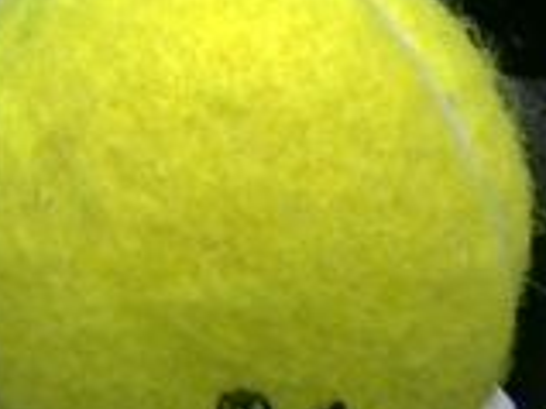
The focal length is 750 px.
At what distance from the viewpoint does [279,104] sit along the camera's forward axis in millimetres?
61

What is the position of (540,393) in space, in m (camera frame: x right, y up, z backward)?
(0.028, -0.020, -0.089)

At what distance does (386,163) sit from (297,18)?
0.046 ft

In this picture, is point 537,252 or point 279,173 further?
point 537,252

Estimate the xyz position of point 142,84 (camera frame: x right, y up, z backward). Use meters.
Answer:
(-0.011, 0.010, -0.060)

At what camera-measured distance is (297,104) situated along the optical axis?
6.1 centimetres

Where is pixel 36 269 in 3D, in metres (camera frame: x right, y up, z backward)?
(-0.020, -0.006, -0.063)

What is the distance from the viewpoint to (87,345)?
0.209 feet

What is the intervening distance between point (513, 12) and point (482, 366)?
168.8cm

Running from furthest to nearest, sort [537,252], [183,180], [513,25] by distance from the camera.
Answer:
[513,25] → [537,252] → [183,180]

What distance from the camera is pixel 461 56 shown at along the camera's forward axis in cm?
7.2

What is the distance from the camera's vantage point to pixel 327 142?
0.06 m

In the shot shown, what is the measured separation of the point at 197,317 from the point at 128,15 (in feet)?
0.09

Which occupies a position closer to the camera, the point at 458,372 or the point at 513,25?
the point at 458,372

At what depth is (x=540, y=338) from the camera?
0.09 meters

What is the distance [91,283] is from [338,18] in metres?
0.03

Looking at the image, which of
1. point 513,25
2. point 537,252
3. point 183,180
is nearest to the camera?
point 183,180

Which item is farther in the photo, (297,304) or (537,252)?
(537,252)

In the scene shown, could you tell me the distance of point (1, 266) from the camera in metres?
0.06

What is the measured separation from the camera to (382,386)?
2.76 inches

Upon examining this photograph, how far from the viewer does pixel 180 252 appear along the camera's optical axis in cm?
6.1
